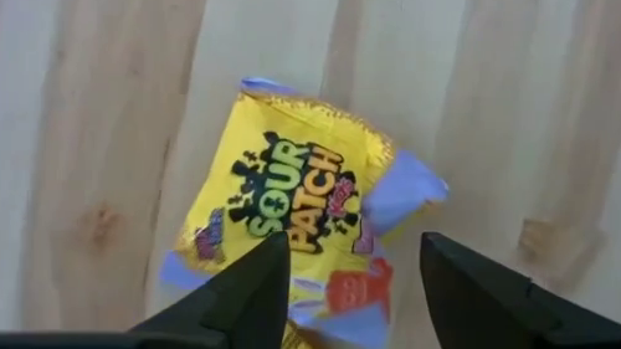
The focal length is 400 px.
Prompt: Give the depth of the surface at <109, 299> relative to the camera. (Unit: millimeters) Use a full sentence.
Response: The z-distance from the camera to the surface at <109, 299> is 139 millimeters.

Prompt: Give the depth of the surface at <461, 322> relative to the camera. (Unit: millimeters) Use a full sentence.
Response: The z-distance from the camera to the surface at <461, 322> is 81 millimeters.

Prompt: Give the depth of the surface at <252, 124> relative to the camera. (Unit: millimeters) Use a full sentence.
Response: The z-distance from the camera to the surface at <252, 124> is 130 millimeters.

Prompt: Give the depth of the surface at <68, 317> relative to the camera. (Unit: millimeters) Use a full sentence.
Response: The z-distance from the camera to the surface at <68, 317> is 138 millimeters.

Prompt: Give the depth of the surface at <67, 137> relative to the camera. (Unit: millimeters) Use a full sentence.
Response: The z-distance from the camera to the surface at <67, 137> is 132 millimeters.

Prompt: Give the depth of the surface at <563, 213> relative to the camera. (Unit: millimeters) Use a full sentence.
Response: The z-distance from the camera to the surface at <563, 213> is 164 millimeters.

